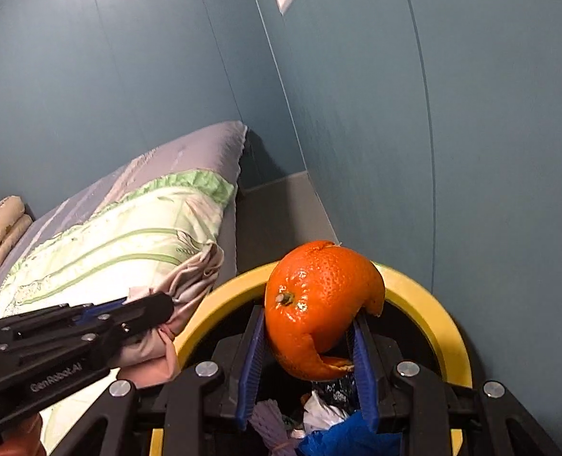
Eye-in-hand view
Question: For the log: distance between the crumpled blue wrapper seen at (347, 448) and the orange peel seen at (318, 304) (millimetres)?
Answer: 303

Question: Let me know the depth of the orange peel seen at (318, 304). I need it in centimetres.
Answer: 10.1

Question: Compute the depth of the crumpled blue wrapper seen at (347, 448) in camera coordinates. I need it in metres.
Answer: 0.275

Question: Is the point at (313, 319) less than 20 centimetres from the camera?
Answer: Yep.

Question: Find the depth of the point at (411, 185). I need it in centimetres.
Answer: 27.5

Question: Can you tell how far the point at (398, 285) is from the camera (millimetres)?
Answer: 248

